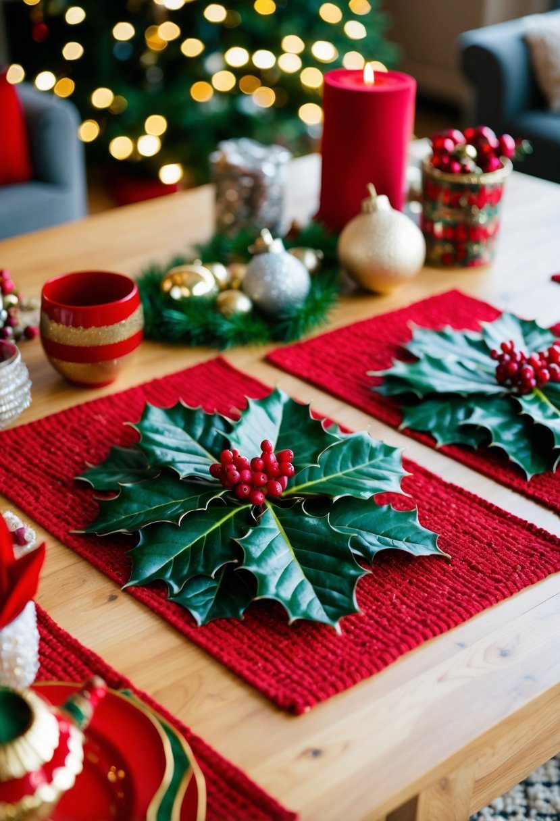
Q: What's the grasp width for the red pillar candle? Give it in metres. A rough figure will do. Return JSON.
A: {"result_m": 0.1}
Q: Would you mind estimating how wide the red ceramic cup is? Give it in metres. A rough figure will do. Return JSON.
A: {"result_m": 0.1}
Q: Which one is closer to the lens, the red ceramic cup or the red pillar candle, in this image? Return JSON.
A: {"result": "red ceramic cup"}
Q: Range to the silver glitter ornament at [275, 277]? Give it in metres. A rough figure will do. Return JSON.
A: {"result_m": 1.4}
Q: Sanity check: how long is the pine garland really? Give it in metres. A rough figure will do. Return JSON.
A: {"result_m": 0.2}
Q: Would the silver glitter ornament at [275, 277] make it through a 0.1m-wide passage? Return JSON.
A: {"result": true}
